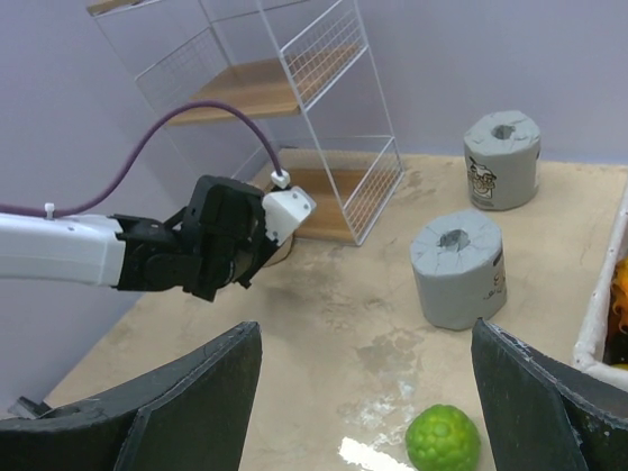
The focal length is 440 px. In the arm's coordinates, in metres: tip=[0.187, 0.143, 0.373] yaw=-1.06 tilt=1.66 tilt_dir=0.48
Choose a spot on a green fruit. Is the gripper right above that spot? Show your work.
Green fruit: pixel (443, 443)
Going straight down, the gripper lands: below the picture
Error right in the picture: about -0.018 m
Error up in the picture: about 0.090 m
Picture right, in the arm's axes = (cos(yaw), sin(yaw)) = (cos(-1.06), sin(-1.06)) = (0.489, -0.872)
Picture up, in the arm's axes = (-sin(yaw), cos(yaw)) = (0.872, 0.489)
Move = error right * picture right + error up * picture up = -0.018 * (0.489, -0.872) + 0.090 * (0.872, 0.489) = (0.070, 0.060) m
Goal = tip + move = (0.187, 0.143) + (0.070, 0.060) = (0.257, 0.203) m
Distance to move = sqrt(0.070^2 + 0.060^2) = 0.092 m
Lined up (within 0.02 m)? 0.092 >= 0.02, so no
